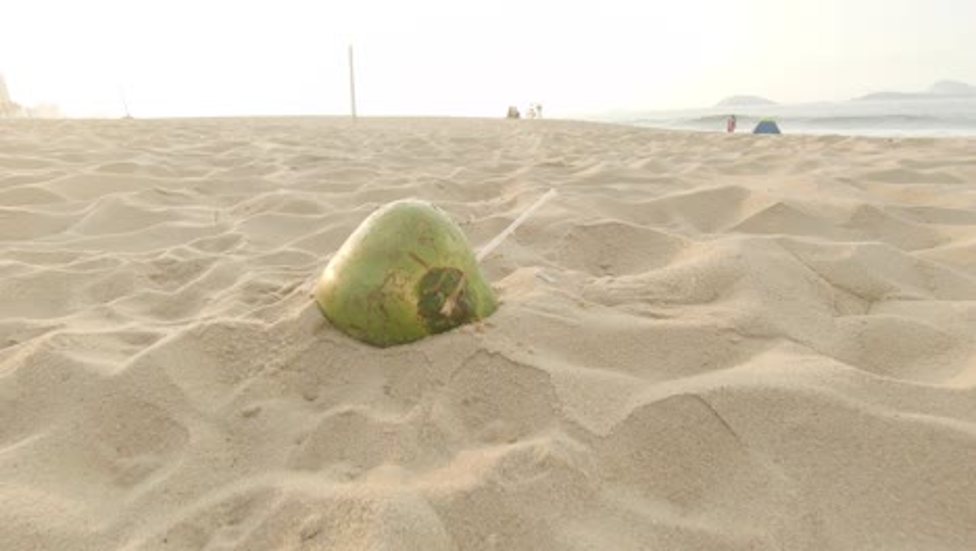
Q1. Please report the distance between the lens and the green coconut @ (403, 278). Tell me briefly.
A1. Its depth is about 81 centimeters.

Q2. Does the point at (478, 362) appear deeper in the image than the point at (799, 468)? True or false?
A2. True.

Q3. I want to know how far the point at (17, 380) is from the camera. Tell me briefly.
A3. Somewhere near 76 centimeters.

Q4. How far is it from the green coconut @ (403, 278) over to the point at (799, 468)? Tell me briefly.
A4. Roughly 41 centimeters.

